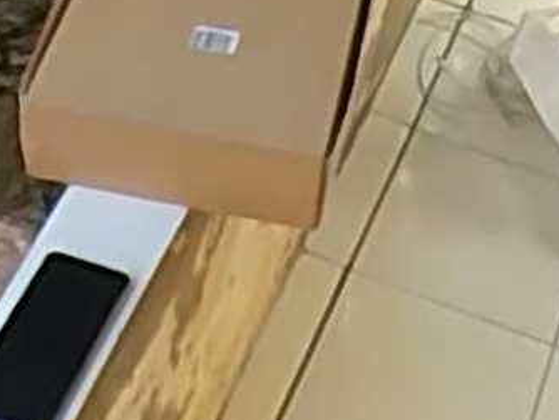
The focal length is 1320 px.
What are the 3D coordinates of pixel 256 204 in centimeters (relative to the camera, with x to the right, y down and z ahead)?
(-1.9, -0.4, 112.8)

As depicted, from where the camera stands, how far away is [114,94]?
3.654 ft

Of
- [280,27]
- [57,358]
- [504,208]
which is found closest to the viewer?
[57,358]

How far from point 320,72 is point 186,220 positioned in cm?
17.3

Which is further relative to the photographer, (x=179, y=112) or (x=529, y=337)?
(x=529, y=337)

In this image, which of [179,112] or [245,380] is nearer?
[179,112]

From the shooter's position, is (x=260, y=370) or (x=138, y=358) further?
(x=260, y=370)

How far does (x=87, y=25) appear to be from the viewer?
3.873ft

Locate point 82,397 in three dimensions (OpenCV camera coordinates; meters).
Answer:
(-0.149, 0.142, 1.035)

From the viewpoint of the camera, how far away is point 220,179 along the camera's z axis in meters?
1.117

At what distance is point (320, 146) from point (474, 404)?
758 millimetres

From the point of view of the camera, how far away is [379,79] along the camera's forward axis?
2077 mm

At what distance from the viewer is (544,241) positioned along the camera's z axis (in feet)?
6.325

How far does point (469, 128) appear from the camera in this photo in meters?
2.066

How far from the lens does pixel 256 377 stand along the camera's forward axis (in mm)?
1731

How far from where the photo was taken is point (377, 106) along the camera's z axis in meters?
2.045

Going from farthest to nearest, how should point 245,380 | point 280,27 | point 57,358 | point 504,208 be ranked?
point 504,208
point 245,380
point 280,27
point 57,358

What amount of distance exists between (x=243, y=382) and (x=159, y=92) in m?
0.672

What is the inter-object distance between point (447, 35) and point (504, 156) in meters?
0.241

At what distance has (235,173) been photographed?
1112 millimetres

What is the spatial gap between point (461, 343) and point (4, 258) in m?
0.785

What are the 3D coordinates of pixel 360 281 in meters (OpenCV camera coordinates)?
(0.114, 0.101, 1.861)

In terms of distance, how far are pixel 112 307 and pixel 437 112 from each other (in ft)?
3.571
